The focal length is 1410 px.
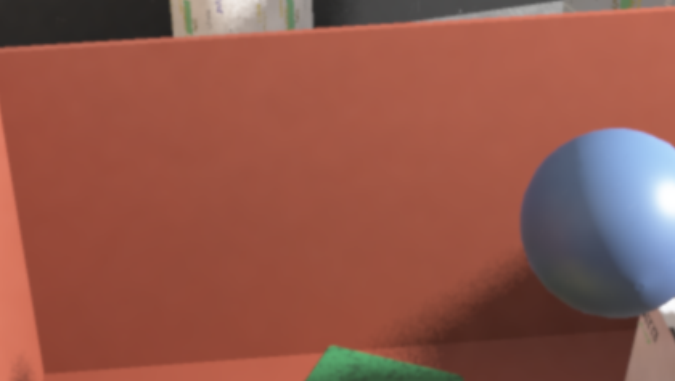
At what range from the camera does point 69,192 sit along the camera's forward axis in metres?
0.616

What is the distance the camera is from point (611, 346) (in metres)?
0.672

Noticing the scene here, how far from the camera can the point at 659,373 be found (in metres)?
0.562

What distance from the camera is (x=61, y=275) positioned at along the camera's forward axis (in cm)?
63.8

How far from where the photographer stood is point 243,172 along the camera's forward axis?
61.9 cm

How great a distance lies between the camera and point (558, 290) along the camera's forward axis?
1.603 feet

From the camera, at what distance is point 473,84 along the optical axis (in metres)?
0.607
